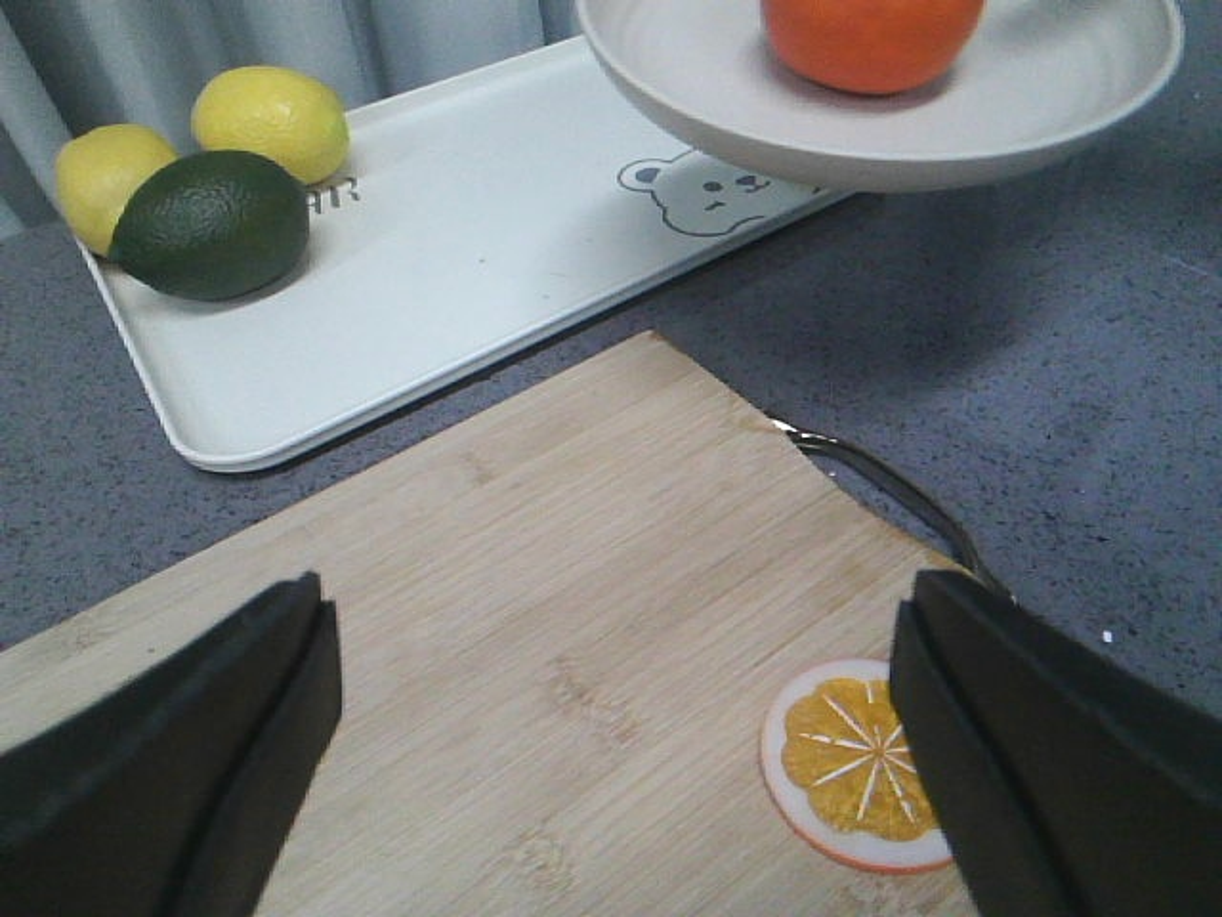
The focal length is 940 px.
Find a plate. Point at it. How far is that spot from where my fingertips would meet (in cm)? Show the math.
Where the fingertips would meet: pixel (609, 687), depth ≈ 11.6 cm
Plate: pixel (1051, 71), depth ≈ 32.9 cm
Ahead = object depth - fingertip depth = 32.9 - 11.6 = 21.3 cm
Right of the fingertips ≈ 15.2 cm
Down from the fingertips ≈ -15.3 cm
Distance = √(ahead² + right² + down²) = √(21.3² + 15.2² + (-15.3)²) = 30.3 cm
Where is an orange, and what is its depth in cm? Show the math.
Location: (860, 46)
Edges: (774, 47), (963, 47)
Size in pixels = 963 - 774 = 189 px
Actual size ≈ 6.2 cm
Distance from the camera = focal length × actual size / size in pixels = 940 × 6.2 / 189 = 30.8 cm
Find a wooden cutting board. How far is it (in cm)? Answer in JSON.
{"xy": [583, 583], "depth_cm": 29.5}
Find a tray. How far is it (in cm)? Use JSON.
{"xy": [506, 199], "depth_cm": 49.7}
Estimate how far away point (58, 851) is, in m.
0.06
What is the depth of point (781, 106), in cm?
33.0
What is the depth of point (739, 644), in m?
0.28
